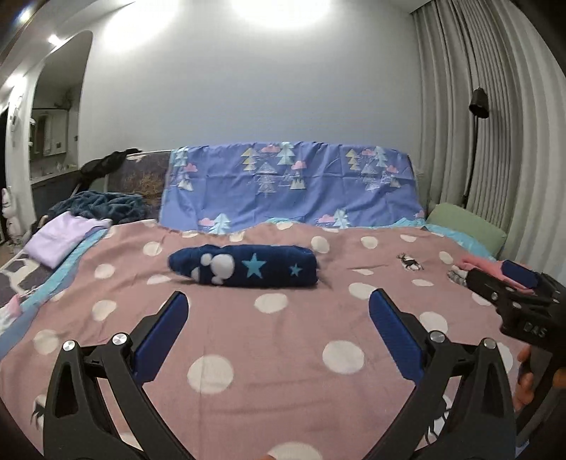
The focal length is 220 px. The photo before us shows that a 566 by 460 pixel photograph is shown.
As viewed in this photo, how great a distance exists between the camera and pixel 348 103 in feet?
4.004

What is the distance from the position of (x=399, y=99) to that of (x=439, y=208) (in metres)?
0.849

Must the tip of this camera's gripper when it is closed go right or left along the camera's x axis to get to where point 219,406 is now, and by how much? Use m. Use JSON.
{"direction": "left", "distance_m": 0.079}

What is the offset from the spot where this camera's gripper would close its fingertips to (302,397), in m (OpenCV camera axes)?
(0.029, 0.188, 0.099)

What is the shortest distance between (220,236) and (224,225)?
0.605 ft

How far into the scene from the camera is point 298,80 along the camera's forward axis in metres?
1.154

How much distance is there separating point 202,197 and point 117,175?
609 millimetres

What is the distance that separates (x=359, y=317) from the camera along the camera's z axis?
374 mm

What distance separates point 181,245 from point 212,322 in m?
0.437

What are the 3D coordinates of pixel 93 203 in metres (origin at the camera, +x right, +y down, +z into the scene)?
(-0.943, -0.137, 0.796)

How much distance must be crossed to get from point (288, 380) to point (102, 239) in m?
0.721

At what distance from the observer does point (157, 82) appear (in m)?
1.055

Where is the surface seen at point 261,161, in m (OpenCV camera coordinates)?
(-0.098, -0.367, 1.119)

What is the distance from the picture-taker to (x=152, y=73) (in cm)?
102.5

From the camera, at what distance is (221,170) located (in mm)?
1101

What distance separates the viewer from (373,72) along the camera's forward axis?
115.5 cm

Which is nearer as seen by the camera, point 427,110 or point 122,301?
point 122,301

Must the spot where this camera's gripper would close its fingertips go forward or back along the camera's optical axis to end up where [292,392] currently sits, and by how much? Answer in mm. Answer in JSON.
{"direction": "forward", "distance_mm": 106}

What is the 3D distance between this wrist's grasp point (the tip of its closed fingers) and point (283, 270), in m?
0.363

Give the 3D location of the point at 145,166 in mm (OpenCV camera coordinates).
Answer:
(-786, -376, 1058)

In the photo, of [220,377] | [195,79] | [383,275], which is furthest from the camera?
[195,79]

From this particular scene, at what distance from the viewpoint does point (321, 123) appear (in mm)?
1243

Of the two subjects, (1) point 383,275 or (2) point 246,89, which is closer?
(1) point 383,275

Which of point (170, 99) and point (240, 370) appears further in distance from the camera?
point (170, 99)

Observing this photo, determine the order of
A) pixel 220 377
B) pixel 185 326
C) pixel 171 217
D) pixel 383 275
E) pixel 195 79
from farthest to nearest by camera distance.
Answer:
pixel 195 79 → pixel 171 217 → pixel 383 275 → pixel 185 326 → pixel 220 377

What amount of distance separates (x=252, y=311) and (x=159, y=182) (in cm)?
99.5

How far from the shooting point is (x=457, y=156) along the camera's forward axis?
3.363 ft
